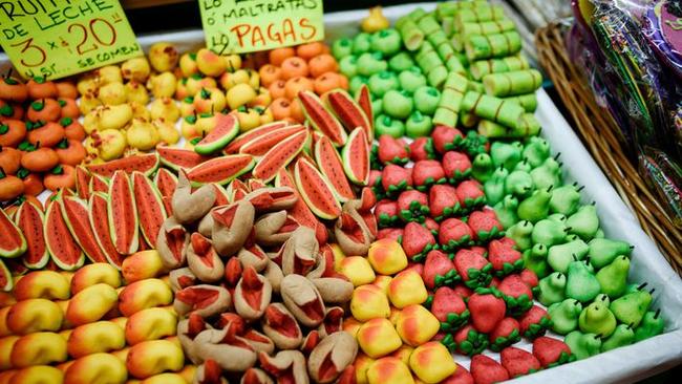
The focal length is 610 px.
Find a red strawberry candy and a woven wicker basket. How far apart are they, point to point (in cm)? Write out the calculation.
Red strawberry candy: at (486, 310), depth ≈ 39.7 cm
Woven wicker basket: at (604, 142), depth ≈ 50.2 cm
Offset across the image ≈ 17.0 cm
Depth offset = 50.2 − 39.7 = 10.5 cm
Straight-line distance = √(offset across the image² + depth offset²) = √(17.0² + 10.5²) = 20.0 cm
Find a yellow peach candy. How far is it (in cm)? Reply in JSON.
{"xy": [96, 339], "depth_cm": 36.8}
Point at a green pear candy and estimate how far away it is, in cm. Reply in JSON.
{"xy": [606, 251], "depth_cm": 42.9}
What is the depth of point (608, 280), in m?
0.42
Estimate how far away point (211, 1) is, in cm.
50.5
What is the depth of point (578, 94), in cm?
53.0
